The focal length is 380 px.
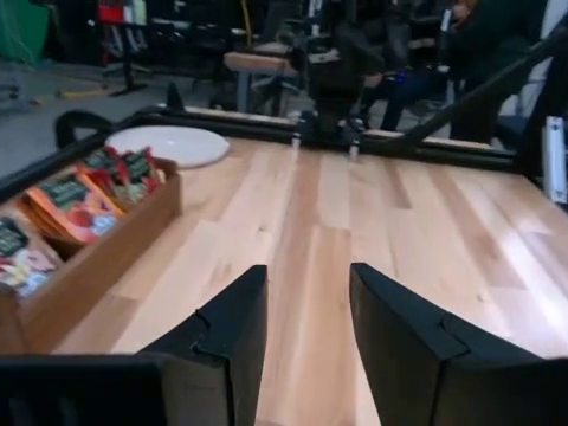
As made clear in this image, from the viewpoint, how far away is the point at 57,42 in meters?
3.714

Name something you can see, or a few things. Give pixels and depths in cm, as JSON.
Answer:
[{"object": "tray", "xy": [86, 284], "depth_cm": 29.6}]

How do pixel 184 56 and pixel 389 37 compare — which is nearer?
pixel 389 37

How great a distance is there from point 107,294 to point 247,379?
28.8 centimetres

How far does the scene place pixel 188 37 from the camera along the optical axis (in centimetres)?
267.8

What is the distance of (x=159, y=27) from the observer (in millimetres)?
2671

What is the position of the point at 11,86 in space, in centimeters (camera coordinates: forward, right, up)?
(343.8, -249.7, 115.3)

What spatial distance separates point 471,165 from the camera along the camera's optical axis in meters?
0.709

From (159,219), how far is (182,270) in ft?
0.224

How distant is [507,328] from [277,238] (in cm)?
23.4

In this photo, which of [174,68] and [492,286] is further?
[174,68]

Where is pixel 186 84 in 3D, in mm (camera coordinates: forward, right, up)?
(3686, -943, 1237)

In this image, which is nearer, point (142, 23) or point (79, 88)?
point (142, 23)

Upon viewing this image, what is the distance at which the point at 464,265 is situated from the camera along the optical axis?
0.416 m

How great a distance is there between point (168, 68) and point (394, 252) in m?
3.709

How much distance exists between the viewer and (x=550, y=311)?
1.182 feet

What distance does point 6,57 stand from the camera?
3123mm

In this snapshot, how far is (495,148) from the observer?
2.472ft
